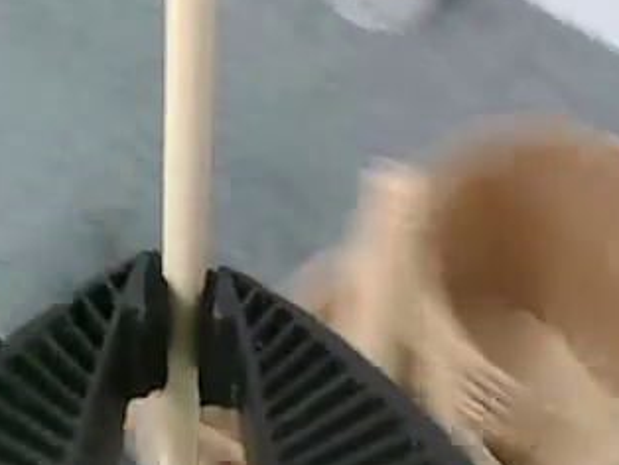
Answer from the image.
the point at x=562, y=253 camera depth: 26.6 cm
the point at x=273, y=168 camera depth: 44.8 cm
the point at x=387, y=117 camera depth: 46.4 cm
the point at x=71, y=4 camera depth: 51.8 cm
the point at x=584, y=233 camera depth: 25.6 cm
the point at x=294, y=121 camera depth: 46.4 cm
